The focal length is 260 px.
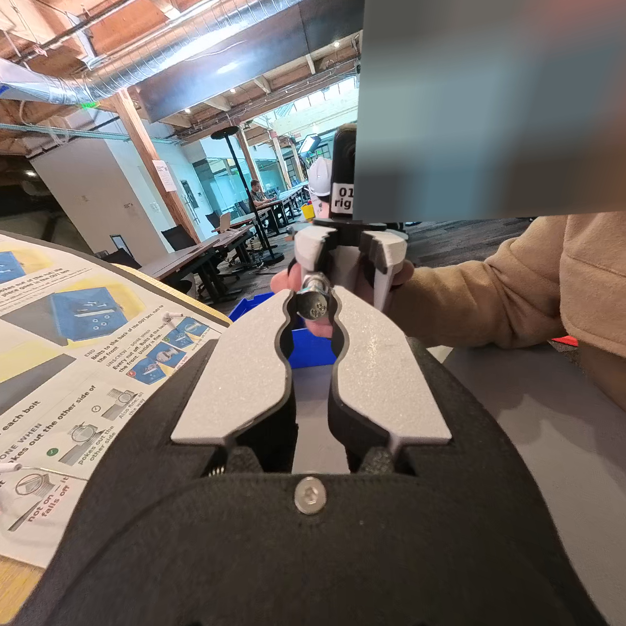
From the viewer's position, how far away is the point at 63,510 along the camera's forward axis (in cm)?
18.9

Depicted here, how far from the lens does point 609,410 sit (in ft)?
1.02

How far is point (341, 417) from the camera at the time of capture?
0.229 feet

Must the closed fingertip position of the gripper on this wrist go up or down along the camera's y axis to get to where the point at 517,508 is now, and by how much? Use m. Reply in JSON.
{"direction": "down", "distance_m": 0.048}

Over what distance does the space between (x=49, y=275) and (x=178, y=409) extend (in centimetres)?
39.9

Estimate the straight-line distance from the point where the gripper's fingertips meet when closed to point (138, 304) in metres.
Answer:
0.32

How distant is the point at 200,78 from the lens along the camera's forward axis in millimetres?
3559

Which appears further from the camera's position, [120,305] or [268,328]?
[120,305]

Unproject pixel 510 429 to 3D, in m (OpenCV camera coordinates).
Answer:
(0.245, 0.144, 0.325)

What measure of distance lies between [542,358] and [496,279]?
0.472ft

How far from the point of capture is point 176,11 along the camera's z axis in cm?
293.1

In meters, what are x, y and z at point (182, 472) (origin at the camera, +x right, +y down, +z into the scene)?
(-0.028, 0.034, 0.056)

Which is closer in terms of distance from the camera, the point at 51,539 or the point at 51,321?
the point at 51,539

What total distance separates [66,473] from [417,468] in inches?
10.81

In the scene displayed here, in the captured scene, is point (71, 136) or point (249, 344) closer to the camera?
point (249, 344)

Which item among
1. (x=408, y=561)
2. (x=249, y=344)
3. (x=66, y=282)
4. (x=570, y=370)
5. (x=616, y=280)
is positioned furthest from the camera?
(x=570, y=370)

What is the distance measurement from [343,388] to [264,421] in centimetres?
2.3

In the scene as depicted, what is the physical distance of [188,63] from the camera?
3498 millimetres

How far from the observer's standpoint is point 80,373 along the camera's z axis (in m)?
0.26

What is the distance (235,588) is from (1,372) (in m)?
0.32

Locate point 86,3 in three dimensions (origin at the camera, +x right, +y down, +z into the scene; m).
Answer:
(-2.555, -3.499, 2.968)

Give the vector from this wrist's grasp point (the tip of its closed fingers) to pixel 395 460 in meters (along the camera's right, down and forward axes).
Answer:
(0.020, 0.045, -0.080)

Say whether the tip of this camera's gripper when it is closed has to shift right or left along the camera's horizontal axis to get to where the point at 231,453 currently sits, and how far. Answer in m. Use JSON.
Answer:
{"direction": "left", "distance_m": 0.018}

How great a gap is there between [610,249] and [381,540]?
1.172 ft

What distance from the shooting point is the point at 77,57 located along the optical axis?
10.372 ft

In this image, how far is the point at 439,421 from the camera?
6.6 centimetres

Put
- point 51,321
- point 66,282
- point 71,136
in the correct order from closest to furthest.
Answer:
point 51,321, point 66,282, point 71,136
